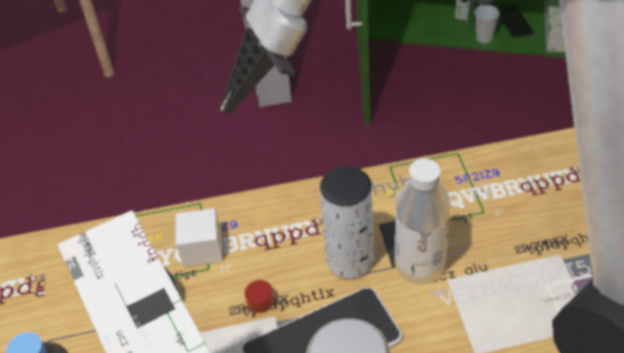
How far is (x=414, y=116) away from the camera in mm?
2207

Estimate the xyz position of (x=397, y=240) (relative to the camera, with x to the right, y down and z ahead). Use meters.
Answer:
(0.091, 0.067, 0.865)

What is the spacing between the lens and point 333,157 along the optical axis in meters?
2.128

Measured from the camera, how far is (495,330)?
0.851m

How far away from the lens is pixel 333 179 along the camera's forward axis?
0.826 metres

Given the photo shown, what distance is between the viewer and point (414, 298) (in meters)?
0.884

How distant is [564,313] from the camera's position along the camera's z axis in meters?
0.619

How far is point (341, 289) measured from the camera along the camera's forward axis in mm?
899

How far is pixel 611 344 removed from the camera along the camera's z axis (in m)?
0.591

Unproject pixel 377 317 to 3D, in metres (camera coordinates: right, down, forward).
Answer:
(0.069, 0.148, 0.863)

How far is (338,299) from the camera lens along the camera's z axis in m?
0.881
